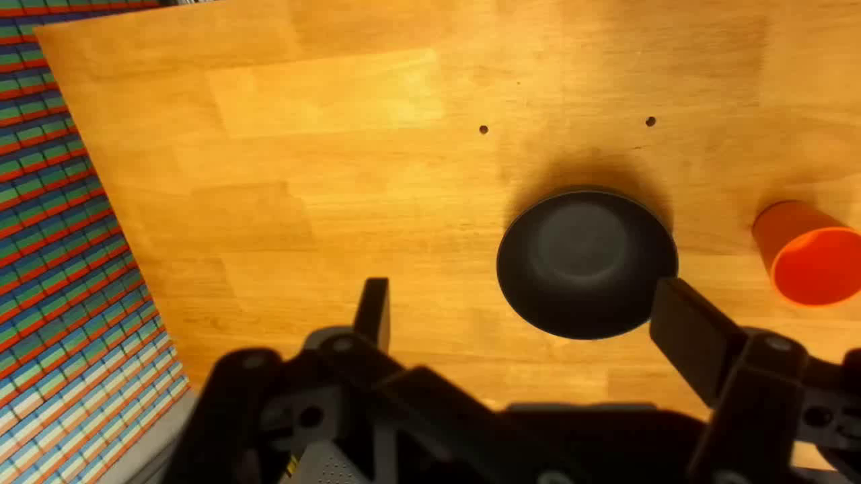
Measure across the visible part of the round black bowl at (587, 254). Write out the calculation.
True span ≈ 16.3 cm
Edges: (542, 330), (626, 198)
Span in pixels = √((626 − 542)² + (330 − 198)²) = 156 px
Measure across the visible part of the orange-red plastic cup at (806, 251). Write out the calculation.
True span ≈ 9.3 cm
Edges: (806, 204), (806, 305)
Span in pixels = 305 − 204 = 101 px
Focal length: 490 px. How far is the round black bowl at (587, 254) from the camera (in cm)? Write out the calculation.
Depth = focal length × true span / span in pixels = 490 × 16.3 / 156 = 51.2 cm
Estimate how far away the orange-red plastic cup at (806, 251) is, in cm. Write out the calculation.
Depth = focal length × true span / span in pixels = 490 × 9.3 / 101 = 45.1 cm
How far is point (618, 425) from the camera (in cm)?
9.1
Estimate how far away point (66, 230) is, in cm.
82.2
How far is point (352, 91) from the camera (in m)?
0.532
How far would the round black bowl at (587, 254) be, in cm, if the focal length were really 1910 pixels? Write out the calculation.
Depth = focal length × true span / span in pixels = 1910 × 16.3 / 156 = 199.6 cm
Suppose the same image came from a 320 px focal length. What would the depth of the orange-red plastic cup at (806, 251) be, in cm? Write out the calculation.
Depth = focal length × true span / span in pixels = 320 × 9.3 / 101 = 29.5 cm
